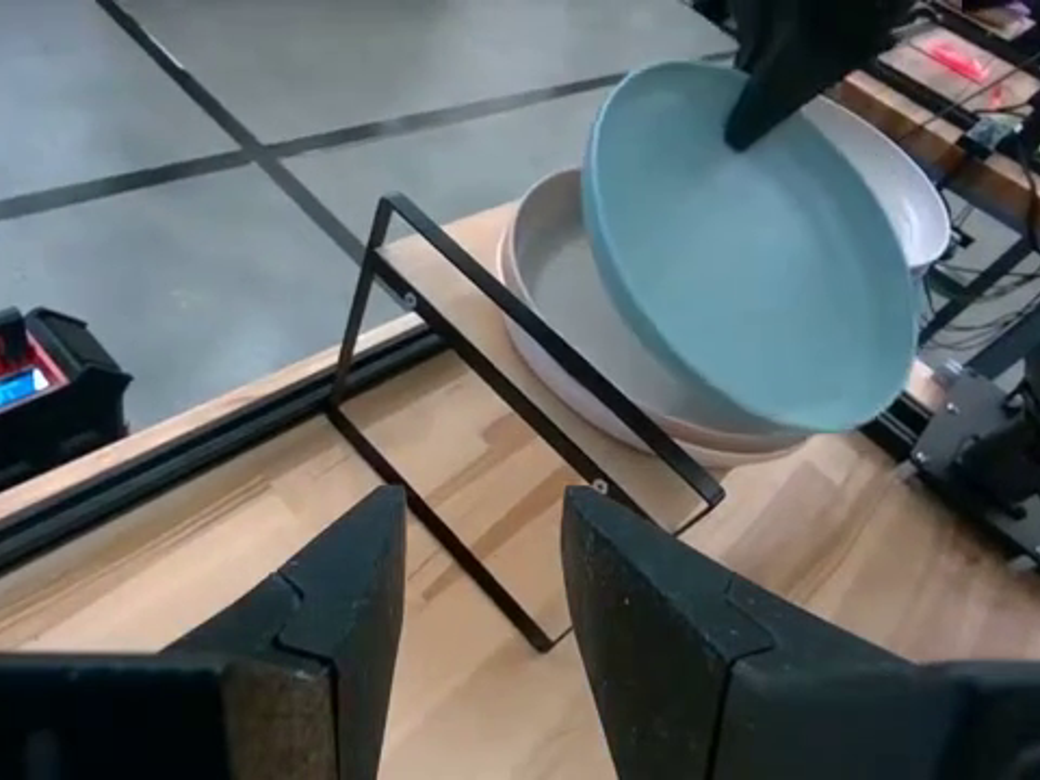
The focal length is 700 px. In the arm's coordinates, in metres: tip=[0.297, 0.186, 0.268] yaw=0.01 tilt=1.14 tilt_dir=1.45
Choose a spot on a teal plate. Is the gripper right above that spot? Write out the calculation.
Teal plate: pixel (750, 258)
Going straight down, the gripper lands: below the picture
Offset right in the picture ≈ 0.175 m
Offset up in the picture ≈ 0.230 m
Picture right, in the arm's axes = (cos(yaw), sin(yaw)) = (cos(0.01), sin(0.01)) = (1.000, 0.010)
Picture up, in the arm's axes = (-sin(yaw), cos(yaw)) = (-0.010, 1.000)
Move = offset right × picture right + offset up × picture up = 0.175 × (1.000, 0.010) + 0.230 × (-0.010, 1.000) = (0.173, 0.232) m
New position = tip + move = (0.297, 0.186) + (0.173, 0.232) = (0.470, 0.418) m
Length of the move = √(0.173² + 0.232²) = 0.289 m
Lined up (within 0.02 m)? 0.289 ≥ 0.02, so no
